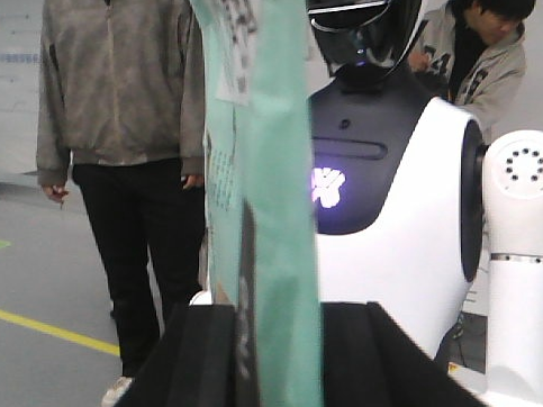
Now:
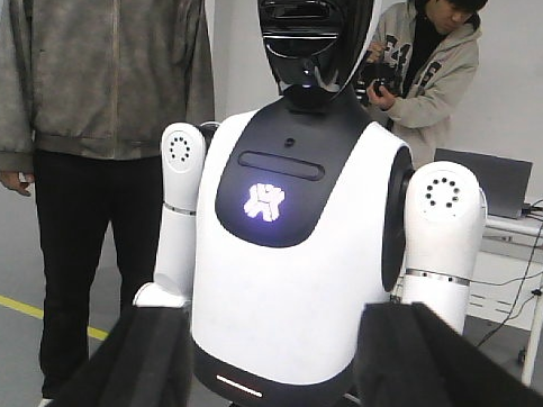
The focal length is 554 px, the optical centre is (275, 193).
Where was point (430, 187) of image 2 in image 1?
[509, 160]
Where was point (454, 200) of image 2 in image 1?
[540, 172]
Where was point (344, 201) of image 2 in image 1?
[412, 180]
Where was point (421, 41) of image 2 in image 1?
[462, 50]
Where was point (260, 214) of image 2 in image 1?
[318, 200]
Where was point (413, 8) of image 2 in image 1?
[451, 16]
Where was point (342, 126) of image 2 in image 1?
[401, 102]
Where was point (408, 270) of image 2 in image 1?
[493, 255]
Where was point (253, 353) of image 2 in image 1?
hidden
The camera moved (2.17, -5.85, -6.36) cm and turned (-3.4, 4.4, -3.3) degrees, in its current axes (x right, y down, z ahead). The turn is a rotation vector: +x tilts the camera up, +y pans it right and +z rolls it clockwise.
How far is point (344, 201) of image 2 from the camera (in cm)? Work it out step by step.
Match in image 1: (412, 180)
Lens distortion: small
Without the rotation = (412, 180) rotated by (3.4, -4.4, 3.3) degrees = (369, 154)
Parallax in y = 154 - 201 = -47 px
Pixels from centre = 154 - 193 = -39 px
Depth = (focal length · move down - pixels from centre · move ahead) / parallax = (554 · (-5.85) - (-39) · (-6.36)) / (-47) = (-3240.9 - 248.04) / (-47) = -3488.94 / (-47) = 74.2 cm
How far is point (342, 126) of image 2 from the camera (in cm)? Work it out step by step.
Match in image 1: (401, 102)
Lens distortion: small
Without the rotation = (401, 102) rotated by (3.4, -4.4, 3.3) degrees = (364, 76)
Parallax in y = 76 - 126 = -50 px
Pixels from centre = 76 - 193 = -117 px
Depth = (focal length · move down - pixels from centre · move ahead) / parallax = (554 · (-5.85) - (-117) · (-6.36)) / (-50) = (-3240.9 - 744.12) / (-50) = -3985.02 / (-50) = 79.7 cm
